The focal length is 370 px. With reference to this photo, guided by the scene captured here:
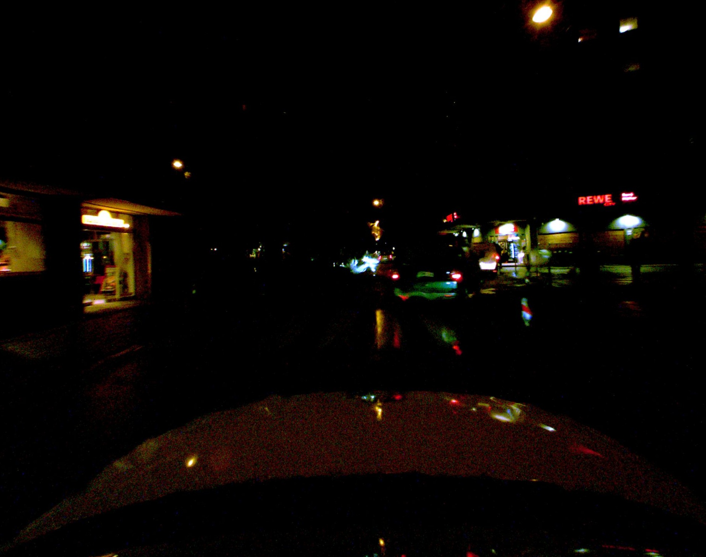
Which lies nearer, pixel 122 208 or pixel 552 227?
pixel 122 208

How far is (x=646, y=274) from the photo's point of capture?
53.2 ft

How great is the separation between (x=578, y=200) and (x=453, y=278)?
21.3 meters

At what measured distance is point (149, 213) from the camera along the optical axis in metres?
12.8

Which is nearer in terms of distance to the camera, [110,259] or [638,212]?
[110,259]

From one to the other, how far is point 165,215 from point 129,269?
2.16 m

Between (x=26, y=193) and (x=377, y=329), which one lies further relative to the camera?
(x=26, y=193)

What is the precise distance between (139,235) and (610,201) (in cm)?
2742

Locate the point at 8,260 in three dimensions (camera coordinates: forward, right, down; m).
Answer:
(8.98, -8.01, -0.43)

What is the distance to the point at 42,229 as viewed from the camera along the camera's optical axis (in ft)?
29.3

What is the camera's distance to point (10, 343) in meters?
4.40

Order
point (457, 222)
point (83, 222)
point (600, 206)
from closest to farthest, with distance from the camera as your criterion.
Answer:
point (83, 222), point (600, 206), point (457, 222)

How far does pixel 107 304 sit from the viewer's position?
601 cm

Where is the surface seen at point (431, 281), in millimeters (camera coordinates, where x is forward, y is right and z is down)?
(9223, 2016, 84)

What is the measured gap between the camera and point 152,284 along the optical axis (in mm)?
13065

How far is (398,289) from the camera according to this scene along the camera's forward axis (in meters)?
9.57

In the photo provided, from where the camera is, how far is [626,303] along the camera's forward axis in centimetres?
817

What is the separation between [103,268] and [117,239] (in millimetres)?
995

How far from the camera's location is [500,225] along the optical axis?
28195 millimetres

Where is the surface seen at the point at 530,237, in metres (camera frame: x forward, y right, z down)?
(26.23, 13.17, -2.94)

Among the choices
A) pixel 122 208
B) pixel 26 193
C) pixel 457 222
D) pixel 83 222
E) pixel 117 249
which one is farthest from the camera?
pixel 457 222

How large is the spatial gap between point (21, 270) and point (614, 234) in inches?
1163

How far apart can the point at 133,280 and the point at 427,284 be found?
1003 centimetres
